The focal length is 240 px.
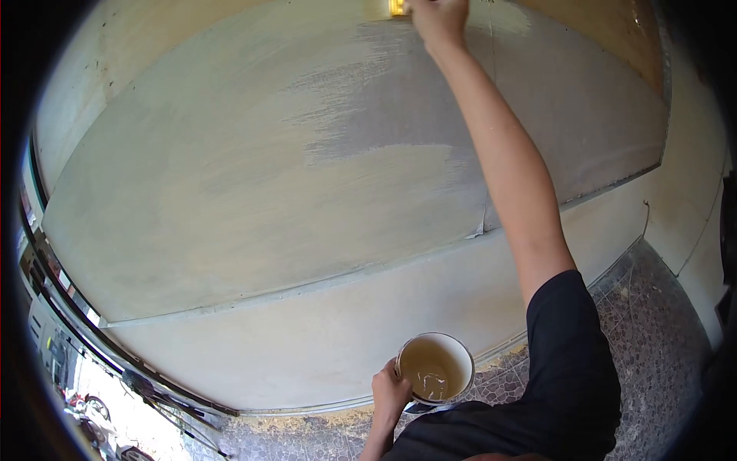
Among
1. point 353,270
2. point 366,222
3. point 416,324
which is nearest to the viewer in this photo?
point 366,222

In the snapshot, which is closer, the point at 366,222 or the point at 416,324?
the point at 366,222

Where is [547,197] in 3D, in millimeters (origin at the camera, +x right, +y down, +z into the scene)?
(196, -38, 220)

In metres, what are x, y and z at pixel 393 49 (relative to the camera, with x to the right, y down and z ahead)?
(0.024, -0.291, 0.297)

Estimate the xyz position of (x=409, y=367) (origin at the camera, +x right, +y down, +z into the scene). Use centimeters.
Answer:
(8.9, 38.7, 58.8)

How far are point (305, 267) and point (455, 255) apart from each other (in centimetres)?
38.5

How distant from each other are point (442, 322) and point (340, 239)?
1.674 feet

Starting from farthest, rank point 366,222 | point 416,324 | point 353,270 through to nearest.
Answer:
point 416,324, point 353,270, point 366,222

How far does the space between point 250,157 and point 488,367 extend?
66.35 inches

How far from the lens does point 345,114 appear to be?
0.349 metres

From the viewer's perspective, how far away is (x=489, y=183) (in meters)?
0.272

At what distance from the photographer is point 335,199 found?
1.462 feet

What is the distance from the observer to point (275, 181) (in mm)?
389

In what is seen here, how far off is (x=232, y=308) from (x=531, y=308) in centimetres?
65.8

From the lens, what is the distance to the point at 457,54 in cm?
20.7

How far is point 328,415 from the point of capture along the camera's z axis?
118.3cm

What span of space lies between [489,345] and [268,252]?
1.650 meters

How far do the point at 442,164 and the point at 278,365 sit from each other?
0.864m

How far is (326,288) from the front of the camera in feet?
1.809

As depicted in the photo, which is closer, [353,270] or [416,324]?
[353,270]

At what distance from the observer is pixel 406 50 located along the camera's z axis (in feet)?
0.989

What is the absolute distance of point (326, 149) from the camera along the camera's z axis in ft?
1.244
